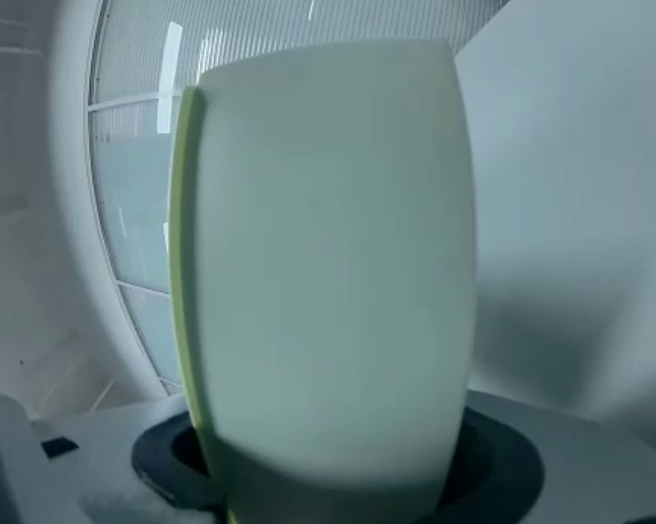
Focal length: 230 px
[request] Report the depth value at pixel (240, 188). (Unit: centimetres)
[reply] ~5.2 cm.
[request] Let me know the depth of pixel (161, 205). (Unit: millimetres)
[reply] ~945 mm.
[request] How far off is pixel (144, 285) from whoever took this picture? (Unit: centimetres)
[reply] ~118.9 cm.
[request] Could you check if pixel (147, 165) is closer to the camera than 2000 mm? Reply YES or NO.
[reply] YES.
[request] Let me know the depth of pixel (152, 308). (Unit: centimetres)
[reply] ~125.8 cm.
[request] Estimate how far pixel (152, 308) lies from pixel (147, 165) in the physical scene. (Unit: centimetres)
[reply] ~88.9 cm.
